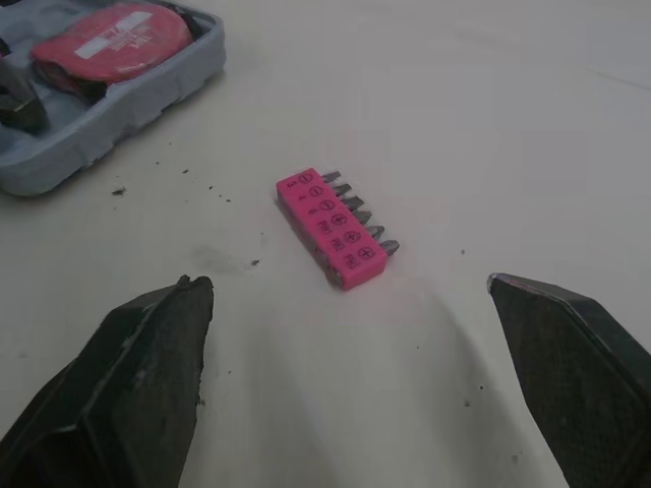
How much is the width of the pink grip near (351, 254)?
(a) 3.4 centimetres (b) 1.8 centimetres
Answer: b
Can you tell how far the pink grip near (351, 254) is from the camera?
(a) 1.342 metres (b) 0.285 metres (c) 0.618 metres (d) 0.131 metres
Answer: d
